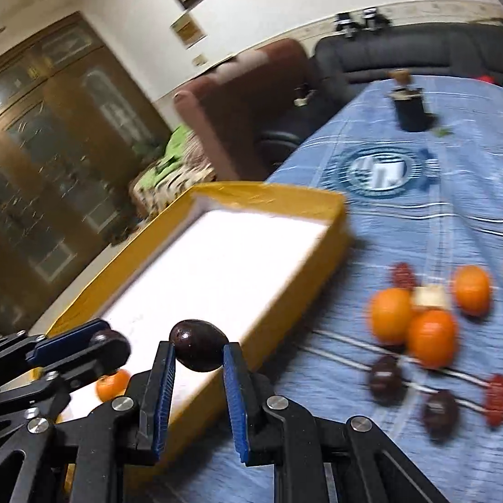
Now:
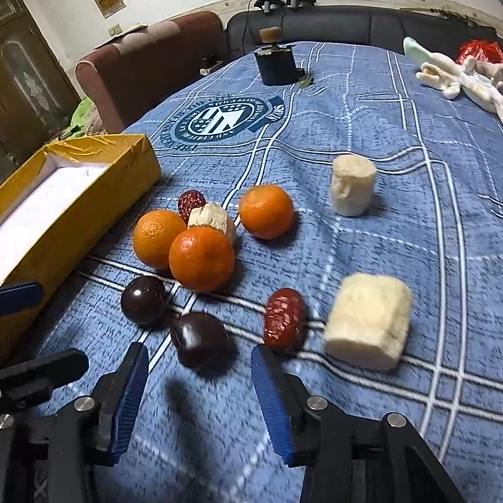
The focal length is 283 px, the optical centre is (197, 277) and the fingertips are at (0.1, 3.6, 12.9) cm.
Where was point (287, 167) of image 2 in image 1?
[470, 239]
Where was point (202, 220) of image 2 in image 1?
[431, 301]
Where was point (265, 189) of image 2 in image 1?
[473, 272]
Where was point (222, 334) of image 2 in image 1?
[454, 406]
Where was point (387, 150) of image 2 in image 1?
out of view
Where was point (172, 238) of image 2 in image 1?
[406, 317]
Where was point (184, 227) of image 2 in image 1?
[409, 303]
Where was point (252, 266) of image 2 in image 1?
[464, 341]
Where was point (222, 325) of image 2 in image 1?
[453, 398]
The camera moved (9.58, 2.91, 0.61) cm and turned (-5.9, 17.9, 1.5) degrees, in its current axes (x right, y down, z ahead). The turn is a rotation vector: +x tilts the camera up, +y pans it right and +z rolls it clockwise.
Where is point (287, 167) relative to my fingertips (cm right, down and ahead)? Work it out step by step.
In image 1: (470, 239)
Lens distortion: too large to triangulate
Estimated depth ≈ 18.8 cm
Right of the camera ≈ 6.6 cm
Down from the camera ≈ -8.1 cm
From the fingertips = (right, down, depth) − fingertips = (6.6, -8.1, 18.8) − (0.1, 3.6, 12.9) = (6.5, -11.7, 5.9) cm
If I closed now, would that point be between the fingertips? no
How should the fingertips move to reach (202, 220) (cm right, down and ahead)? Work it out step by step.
In image 1: (431, 301)
Lens distortion: too large to triangulate
Estimated depth ≈ 15.8 cm
Right of the camera = (x − centre x) × depth / focal length = (202 − 197) × 15.8 / 283 = 0.3 cm
Down from the camera = (y − centre y) × depth / focal length = (220 − 277) × 15.8 / 283 = -3.2 cm
From the fingertips = (right, down, depth) − fingertips = (0.3, -3.2, 15.8) − (0.1, 3.6, 12.9) = (0.2, -6.8, 2.9) cm
If I closed now, would that point be between the fingertips? no
